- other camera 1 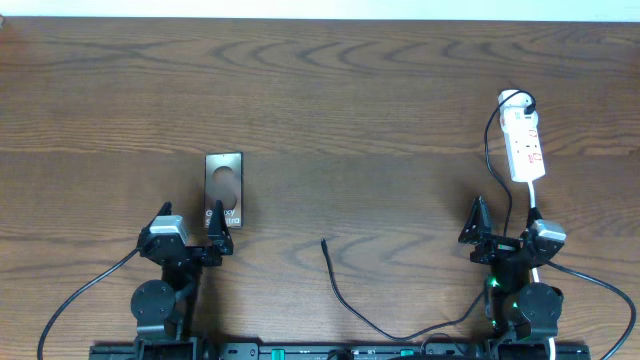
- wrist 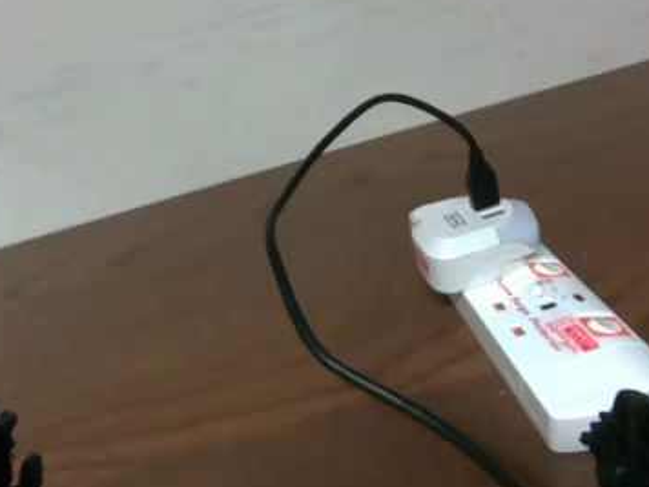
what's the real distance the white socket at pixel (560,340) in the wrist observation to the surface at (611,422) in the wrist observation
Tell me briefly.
About 21.7 cm.
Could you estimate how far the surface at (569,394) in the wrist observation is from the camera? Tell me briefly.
That's 26.6 cm.
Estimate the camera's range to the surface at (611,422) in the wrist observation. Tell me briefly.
9.0 cm or so.
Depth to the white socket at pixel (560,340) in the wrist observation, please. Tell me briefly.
I'd estimate 29.4 cm.
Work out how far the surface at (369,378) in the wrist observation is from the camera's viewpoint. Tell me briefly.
Roughly 33.7 cm.
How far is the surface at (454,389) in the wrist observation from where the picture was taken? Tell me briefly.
Depth: 31.7 cm.
